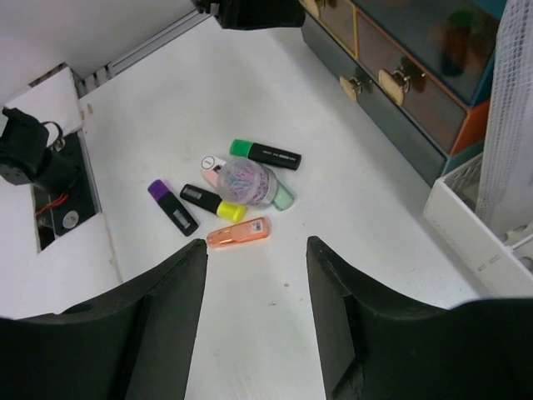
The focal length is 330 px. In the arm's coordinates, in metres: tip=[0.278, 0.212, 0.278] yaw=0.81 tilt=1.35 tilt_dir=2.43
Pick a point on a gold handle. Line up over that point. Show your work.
Gold handle: at (352, 85)
Where the gripper would land: (318, 318)
Gap right in the image ≈ 0.072 m
Gap up in the image ≈ 0.270 m
Image right, in the arm's axes = (cos(yaw), sin(yaw)) = (cos(0.81), sin(0.81)) = (0.689, 0.724)
Image up, in the arm's axes = (-sin(yaw), cos(yaw)) = (-0.724, 0.689)
Move = gap right * image right + gap up * image up = 0.072 * (0.689, 0.724) + 0.270 * (-0.724, 0.689) = (-0.146, 0.238) m
Goal = tip + move = (0.278, 0.212) + (-0.146, 0.238) = (0.132, 0.450) m
Length of the move = sqrt((-0.146)^2 + 0.238^2) = 0.279 m
Lined up before moving (within 0.02 m)? 0.279 >= 0.02, so no
